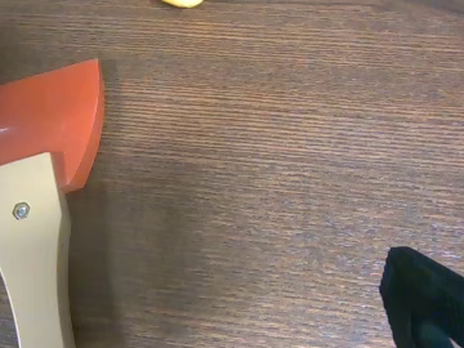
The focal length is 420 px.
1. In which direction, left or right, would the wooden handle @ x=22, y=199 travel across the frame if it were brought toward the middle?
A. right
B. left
A.
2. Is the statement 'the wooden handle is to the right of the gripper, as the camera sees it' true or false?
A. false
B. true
A.
